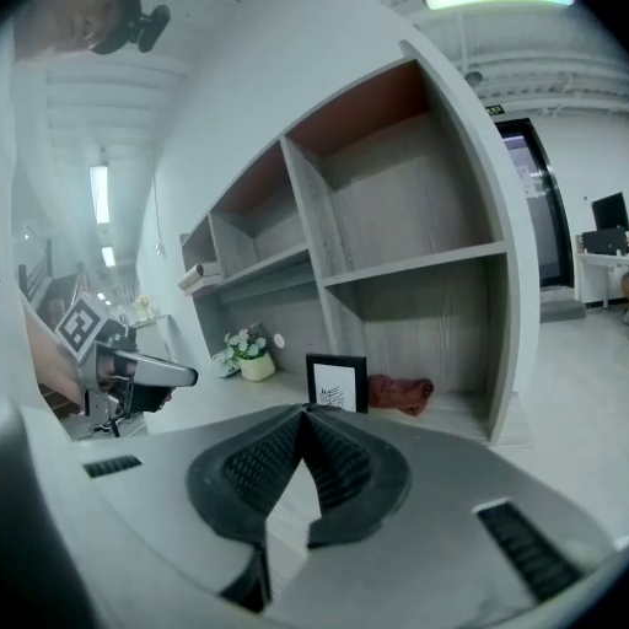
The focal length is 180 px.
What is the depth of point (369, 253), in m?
0.355
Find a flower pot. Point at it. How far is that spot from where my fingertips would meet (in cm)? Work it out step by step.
Where the fingertips would meet: pixel (291, 396), depth ≈ 10.7 cm
Flower pot: pixel (257, 370), depth ≈ 59.6 cm
Forward = object depth - fingertip depth = 59.6 - 10.7 = 48.9 cm
Right of the fingertips ≈ -14.5 cm
Down from the fingertips ≈ 15.1 cm
Total distance = sqrt(forward^2 + right^2 + down^2) = sqrt(48.9^2 + (-14.5)^2 + 15.1^2) = 53.2 cm
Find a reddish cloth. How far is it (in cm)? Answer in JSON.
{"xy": [407, 396], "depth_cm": 31.7}
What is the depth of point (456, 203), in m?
0.232
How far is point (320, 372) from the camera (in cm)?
31.8
